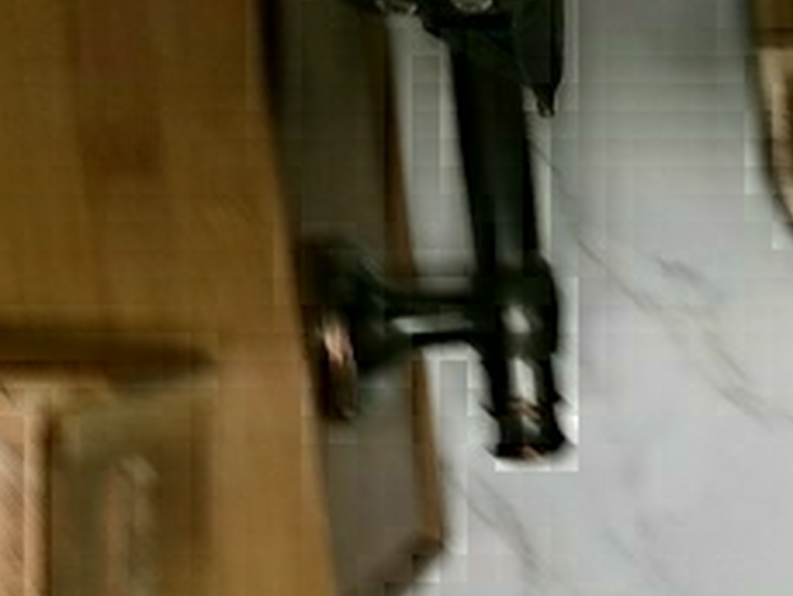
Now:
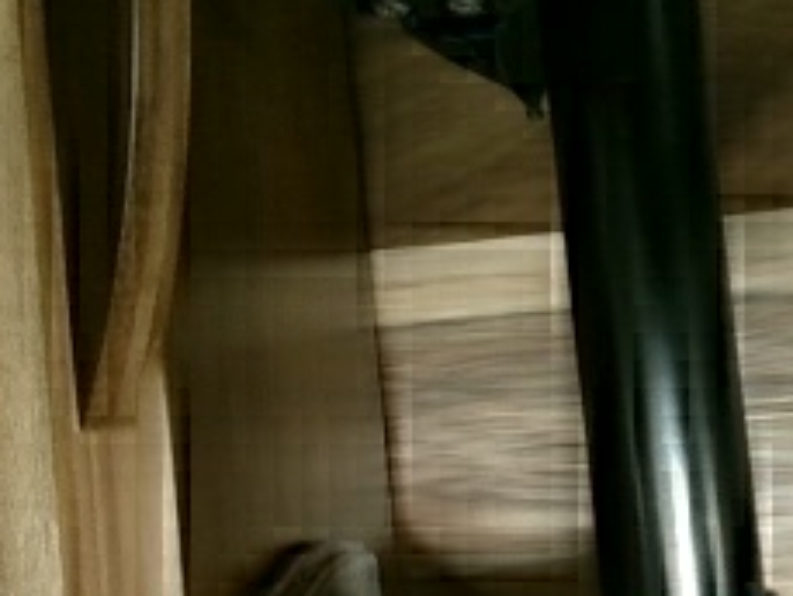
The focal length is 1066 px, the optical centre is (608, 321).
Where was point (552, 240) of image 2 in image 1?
out of view
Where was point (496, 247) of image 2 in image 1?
out of view
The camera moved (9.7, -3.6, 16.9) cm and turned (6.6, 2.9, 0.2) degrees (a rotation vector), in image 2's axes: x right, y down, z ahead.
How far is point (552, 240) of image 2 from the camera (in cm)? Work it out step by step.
Match in image 1: out of view, so can't triangulate
Estimated depth ~ 20.5 cm
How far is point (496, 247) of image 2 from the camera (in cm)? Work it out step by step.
Match in image 1: out of view, so can't triangulate
Estimated depth ~ 20.5 cm
